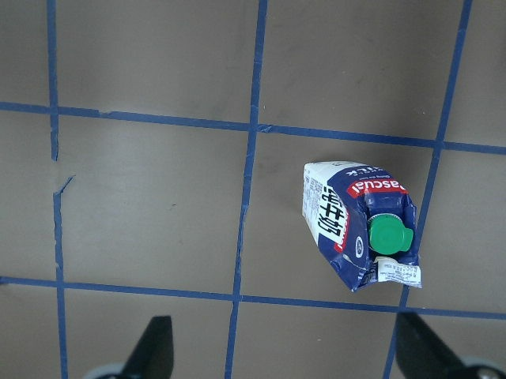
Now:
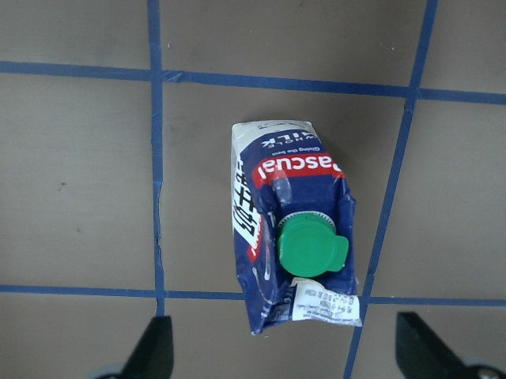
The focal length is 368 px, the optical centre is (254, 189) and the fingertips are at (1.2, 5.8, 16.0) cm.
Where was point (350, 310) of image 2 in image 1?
[415, 275]
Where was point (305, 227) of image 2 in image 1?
[386, 222]
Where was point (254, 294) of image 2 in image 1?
[348, 268]
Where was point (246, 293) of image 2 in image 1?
[339, 270]
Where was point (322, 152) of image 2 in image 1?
[392, 178]
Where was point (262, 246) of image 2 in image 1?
[348, 241]
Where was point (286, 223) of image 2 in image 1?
[373, 220]
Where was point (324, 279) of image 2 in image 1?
[397, 256]
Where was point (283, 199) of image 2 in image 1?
[371, 205]
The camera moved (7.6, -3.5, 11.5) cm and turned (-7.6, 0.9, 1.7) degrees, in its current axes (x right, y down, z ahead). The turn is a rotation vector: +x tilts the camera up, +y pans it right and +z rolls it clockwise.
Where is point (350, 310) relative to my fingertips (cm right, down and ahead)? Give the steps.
In image 1: (415, 275)
Lens distortion: small
With the camera's turn undone = (415, 275) rotated by (7.6, -0.9, -1.7) degrees = (407, 220)
Parallax in y = 220 − 310 = -90 px
Pixels from centre = 220 − 189 = 31 px
Depth = (focal length × move down − pixels from centre × move ahead) ÷ parallax = (368 × (-3.5) − 31 × 11.5) ÷ (-90) = (-1288 − 356.5) ÷ (-90) = -1644.5 ÷ (-90) = 18.3 cm
Right of the camera = (x − centre x) × depth ÷ focal length = (350 − 254) × 18.3 ÷ 368 = 4.8 cm
Down from the camera = (y − centre y) × depth ÷ focal length = (310 − 189) × 18.3 ÷ 368 = 6.0 cm
Offset = (right, down, depth) − fingertips = (4.8, 6.0, 18.3) − (1.2, 5.8, 16.0) = (3.6, 0.2, 2.3) cm
Between the fingers? no
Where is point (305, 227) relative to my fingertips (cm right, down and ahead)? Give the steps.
In image 1: (386, 222)
Lens distortion: small
With the camera's turn undone = (386, 222) rotated by (7.6, -0.9, -1.7) degrees = (379, 169)
Parallax in x = 379 − 305 = 74 px
Pixels from centre = 379 − 254 = 125 px
Depth = (focal length × move right − pixels from centre × move ahead) ÷ parallax = (368 × 7.6 − 125 × 11.5) ÷ 74 = (2796.8 − 1437.5) ÷ 74 = 1359.3 ÷ 74 = 18.4 cm
Right of the camera = (x − centre x) × depth ÷ focal length = (305 − 254) × 18.4 ÷ 368 = 2.5 cm
Down from the camera = (y − centre y) × depth ÷ focal length = (227 − 189) × 18.4 ÷ 368 = 1.9 cm
Offset = (right, down, depth) − fingertips = (2.5, 1.9, 18.4) − (1.2, 5.8, 16.0) = (1.3, -3.9, 2.4) cm
Between the fingers? no
